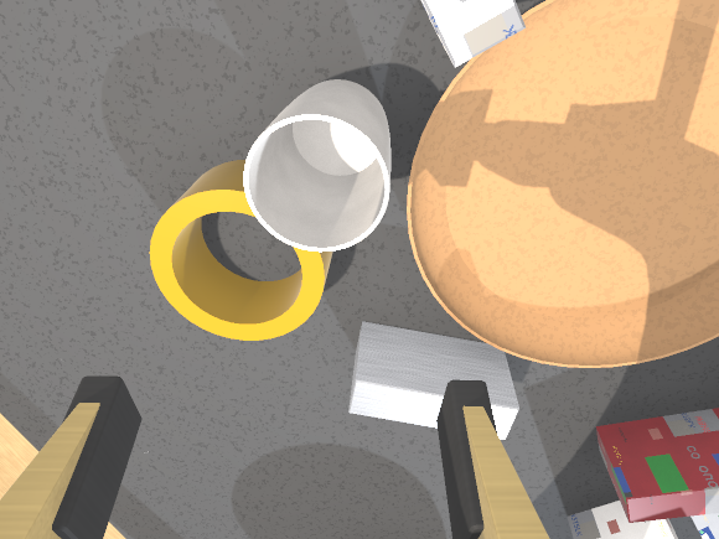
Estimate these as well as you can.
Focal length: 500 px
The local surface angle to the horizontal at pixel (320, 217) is 89°.
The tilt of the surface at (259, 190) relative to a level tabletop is 90°.
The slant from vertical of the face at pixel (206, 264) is 0°.
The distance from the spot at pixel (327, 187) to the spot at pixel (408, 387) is 13.1 cm.
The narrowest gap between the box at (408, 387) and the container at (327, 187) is 10.7 cm.
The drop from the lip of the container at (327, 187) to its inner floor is 8.5 cm.
